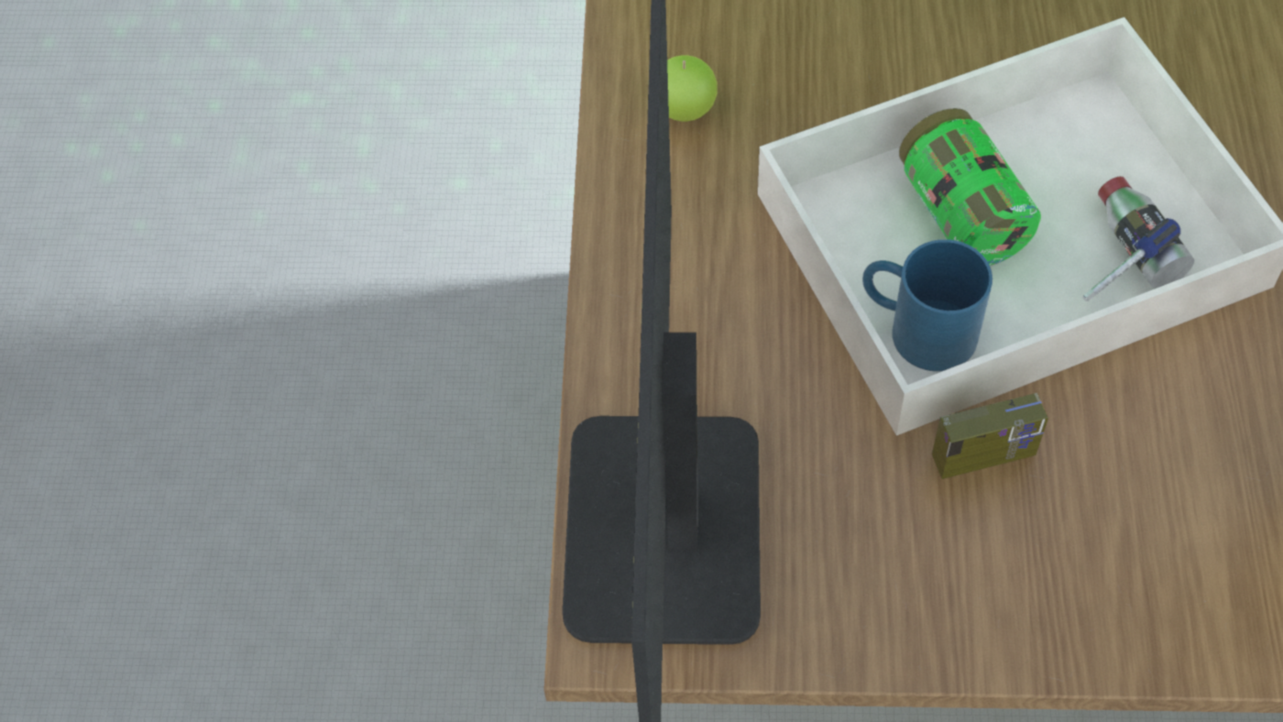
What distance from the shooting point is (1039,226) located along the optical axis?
5.595 ft

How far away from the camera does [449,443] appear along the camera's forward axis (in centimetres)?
243.0

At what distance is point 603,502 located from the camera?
5.100 ft

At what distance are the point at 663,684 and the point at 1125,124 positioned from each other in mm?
755

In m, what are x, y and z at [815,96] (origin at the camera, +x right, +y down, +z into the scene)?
(0.179, -0.272, 1.804)

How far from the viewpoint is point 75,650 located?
2.285 metres

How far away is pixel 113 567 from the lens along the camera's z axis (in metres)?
2.345

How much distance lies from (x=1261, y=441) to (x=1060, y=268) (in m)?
0.247

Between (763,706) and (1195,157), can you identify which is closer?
(1195,157)

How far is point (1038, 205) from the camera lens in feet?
5.639

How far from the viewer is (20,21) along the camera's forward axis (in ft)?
9.417

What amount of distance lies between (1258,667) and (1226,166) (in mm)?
480

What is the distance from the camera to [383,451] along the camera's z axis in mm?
2426

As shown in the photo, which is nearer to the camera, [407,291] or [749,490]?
[749,490]

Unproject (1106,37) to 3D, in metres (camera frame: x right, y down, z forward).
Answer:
(0.465, -0.324, 1.752)

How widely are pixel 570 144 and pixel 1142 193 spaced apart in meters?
1.193

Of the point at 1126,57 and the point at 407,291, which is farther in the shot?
the point at 407,291
